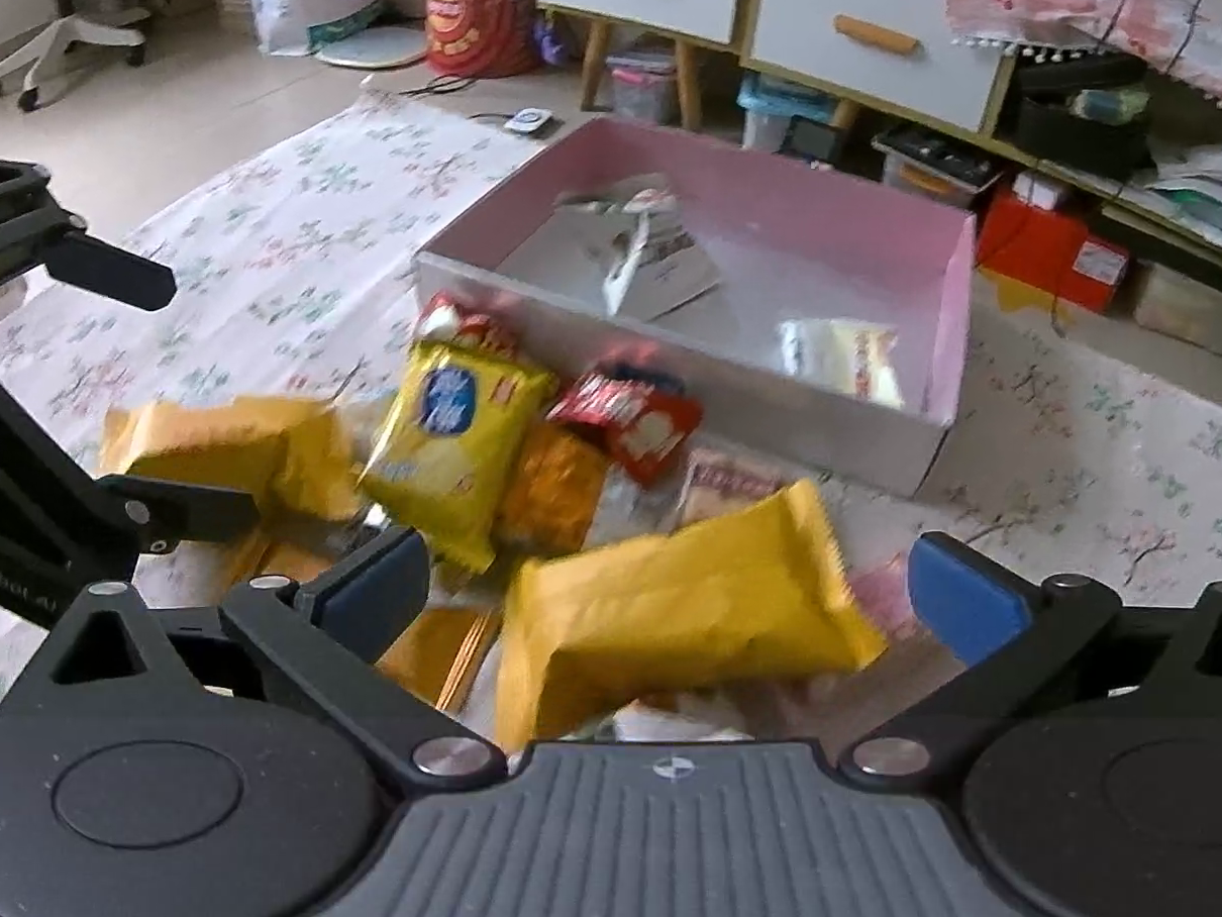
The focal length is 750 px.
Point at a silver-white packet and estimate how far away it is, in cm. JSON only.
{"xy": [643, 250], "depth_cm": 35.8}
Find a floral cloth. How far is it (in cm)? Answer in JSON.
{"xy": [1128, 473], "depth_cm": 33.6}
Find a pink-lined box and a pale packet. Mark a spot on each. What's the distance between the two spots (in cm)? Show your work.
Pink-lined box: at (961, 291), depth ≈ 36.6 cm
Pale packet: at (840, 357), depth ≈ 34.7 cm
Gap in the image plane ≈ 7.7 cm
Depth gap = 36.6 − 34.7 = 1.9 cm
Distance = √(gap in the image plane² + depth gap²) = √(7.7² + 1.9²) = 7.9 cm
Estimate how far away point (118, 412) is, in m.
0.252
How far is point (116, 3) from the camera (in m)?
1.601
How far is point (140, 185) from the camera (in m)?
1.076
